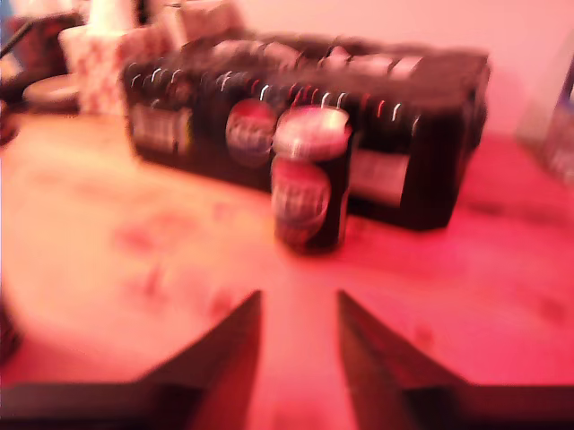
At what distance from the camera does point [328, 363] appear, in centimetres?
27.3
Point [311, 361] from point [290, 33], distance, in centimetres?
53.1
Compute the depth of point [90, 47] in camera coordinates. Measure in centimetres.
60.1
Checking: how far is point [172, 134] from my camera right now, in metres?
0.472
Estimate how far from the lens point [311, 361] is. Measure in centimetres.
27.5
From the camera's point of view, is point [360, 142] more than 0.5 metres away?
nope
